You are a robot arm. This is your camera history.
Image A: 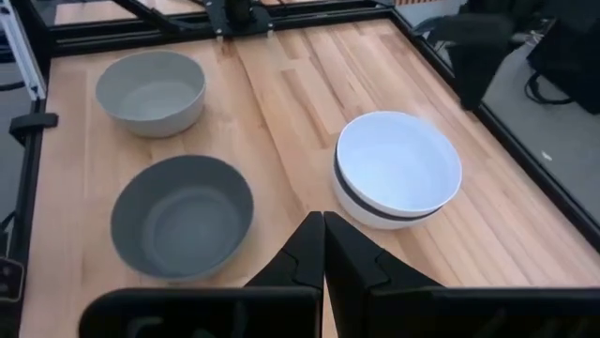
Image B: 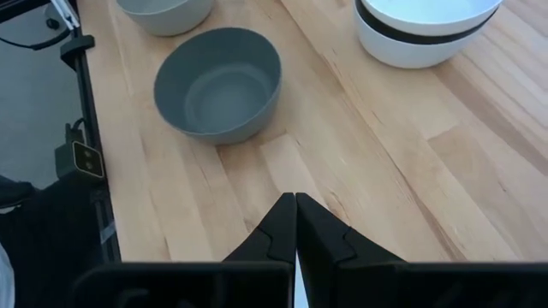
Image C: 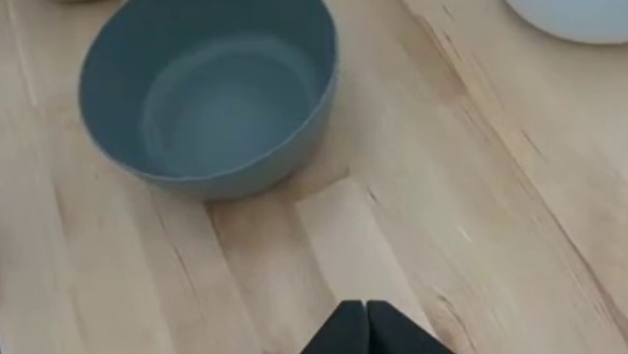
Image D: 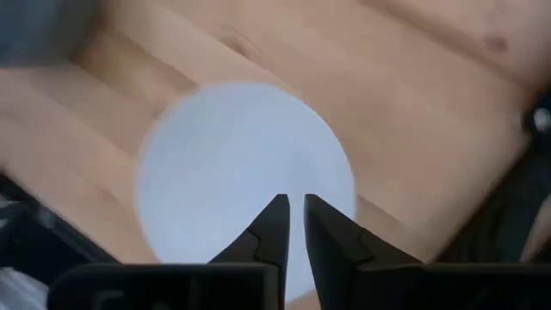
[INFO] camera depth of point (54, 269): 30.3 cm
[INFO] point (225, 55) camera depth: 24.5 cm
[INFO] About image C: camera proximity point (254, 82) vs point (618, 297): point (618, 297)
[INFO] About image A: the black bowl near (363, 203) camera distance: 37.0 cm
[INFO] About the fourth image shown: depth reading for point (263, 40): 23.8 cm
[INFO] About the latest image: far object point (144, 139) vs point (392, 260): point (144, 139)
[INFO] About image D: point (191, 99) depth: 19.4 cm
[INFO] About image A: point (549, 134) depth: 195.7 cm
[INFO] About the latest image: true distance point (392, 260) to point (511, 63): 22.4 cm
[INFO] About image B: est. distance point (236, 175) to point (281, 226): 26.9 cm
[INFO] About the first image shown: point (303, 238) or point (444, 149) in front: point (303, 238)
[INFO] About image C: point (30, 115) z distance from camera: 42.2 cm
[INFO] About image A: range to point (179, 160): 39.4 cm
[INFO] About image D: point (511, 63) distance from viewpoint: 20.2 cm
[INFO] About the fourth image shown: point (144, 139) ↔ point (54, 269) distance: 18.4 cm
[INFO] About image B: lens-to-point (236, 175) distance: 34.0 cm
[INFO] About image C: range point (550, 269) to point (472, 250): 4.3 cm
